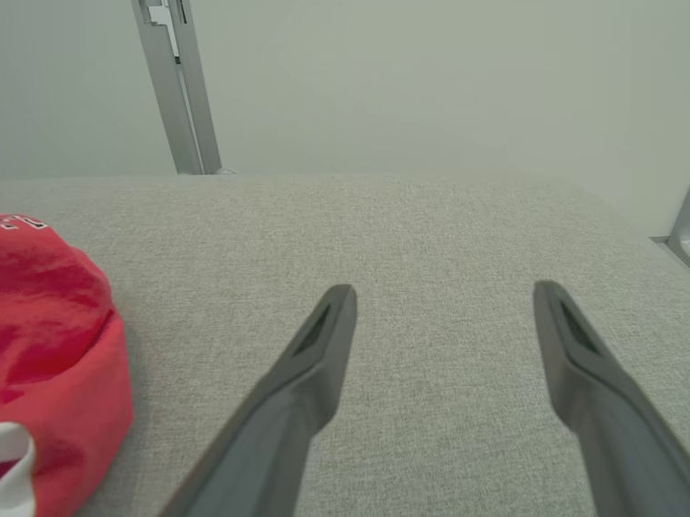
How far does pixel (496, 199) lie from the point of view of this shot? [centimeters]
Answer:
Maybe 42.3 centimeters.
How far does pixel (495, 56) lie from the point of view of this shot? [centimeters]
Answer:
Maybe 70.4 centimeters.
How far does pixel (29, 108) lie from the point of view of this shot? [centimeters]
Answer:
Maybe 76.1 centimeters.
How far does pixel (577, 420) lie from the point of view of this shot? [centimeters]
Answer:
Maybe 7.3 centimeters.
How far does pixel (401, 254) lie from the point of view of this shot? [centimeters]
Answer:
Maybe 33.3 centimeters.
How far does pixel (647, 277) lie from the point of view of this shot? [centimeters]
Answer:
Maybe 30.8 centimeters.
